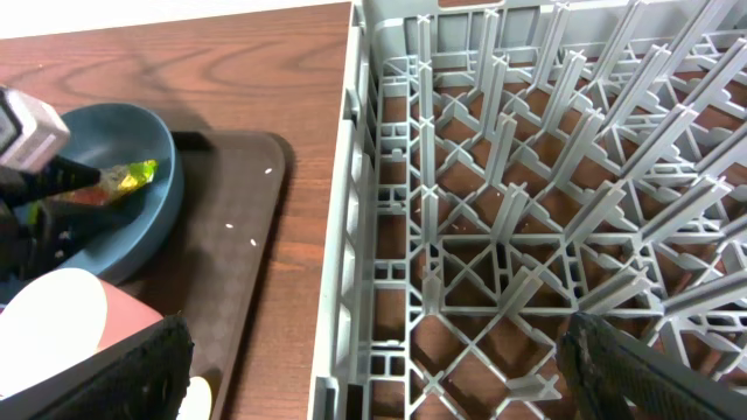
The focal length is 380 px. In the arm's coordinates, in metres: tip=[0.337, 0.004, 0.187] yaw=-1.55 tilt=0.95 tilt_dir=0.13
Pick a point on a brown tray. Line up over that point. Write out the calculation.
Brown tray: pixel (195, 280)
Spot straight below the gripper: (412, 392)
Offset right in the picture ≈ -0.182 m
Offset up in the picture ≈ 0.088 m
Picture right, in the arm's axes = (cos(yaw), sin(yaw)) = (cos(-1.55), sin(-1.55)) = (0.021, -1.000)
Picture up, in the arm's axes = (-sin(yaw), cos(yaw)) = (1.000, 0.021)
Move = offset right · picture right + offset up · picture up = -0.182 · (0.021, -1.000) + 0.088 · (1.000, 0.021) = (0.084, 0.184) m
New position = tip + move = (0.337, 0.004) + (0.084, 0.184) = (0.421, 0.188) m
Length of the move = √(0.084² + 0.184²) = 0.202 m
Lined up before moving (within 0.02 m)? 0.202 ≥ 0.02, so no
